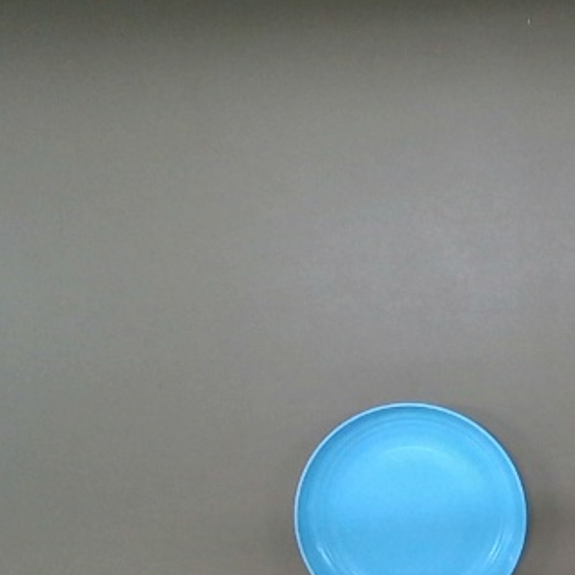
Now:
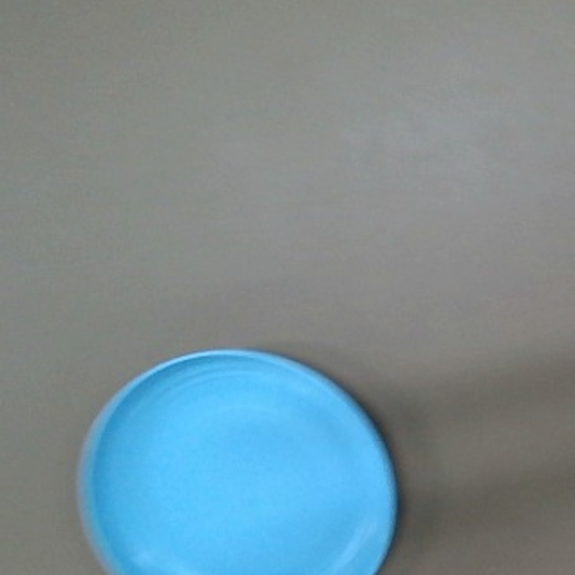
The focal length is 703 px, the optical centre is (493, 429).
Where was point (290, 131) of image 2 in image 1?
[494, 259]
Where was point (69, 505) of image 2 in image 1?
[275, 504]
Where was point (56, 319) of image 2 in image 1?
[301, 365]
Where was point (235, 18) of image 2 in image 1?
[472, 182]
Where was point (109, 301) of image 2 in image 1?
[341, 357]
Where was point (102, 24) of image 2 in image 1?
[381, 175]
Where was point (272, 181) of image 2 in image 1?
[475, 291]
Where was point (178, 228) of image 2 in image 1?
[402, 314]
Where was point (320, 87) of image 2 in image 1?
[521, 234]
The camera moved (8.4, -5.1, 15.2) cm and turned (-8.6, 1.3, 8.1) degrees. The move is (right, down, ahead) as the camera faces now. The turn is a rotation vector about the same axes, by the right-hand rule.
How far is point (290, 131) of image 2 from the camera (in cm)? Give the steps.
Same point in image 1: (494, 259)
Lens distortion: small
With the camera's turn undone = (494, 259) rotated by (8.6, -1.3, -8.1) degrees = (445, 145)
Shift in x = 445 − 290 = 155 px
Pixels from centre = 445 − 493 = -48 px
Depth = (focal length × move right − pixels from centre × move ahead) / shift = (703 × 8.4 − (-48) × 15.2) / 155 = (5905.2 − (-729.6)) / 155 = 6634.8 / 155 = 42.8 cm
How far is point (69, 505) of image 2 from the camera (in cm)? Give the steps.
Same point in image 1: (275, 504)
Lens distortion: small
With the camera's turn undone = (275, 504) rotated by (8.6, -1.3, -8.1) degrees = (265, 430)
Shift in x = 265 − 69 = 196 px
Pixels from centre = 265 − 493 = -228 px
Depth = (focal length × move right − pixels from centre × move ahead) / shift = (703 × 8.4 − (-228) × 15.2) / 196 = (5905.2 − (-3465.6)) / 196 = 9370.8 / 196 = 47.8 cm
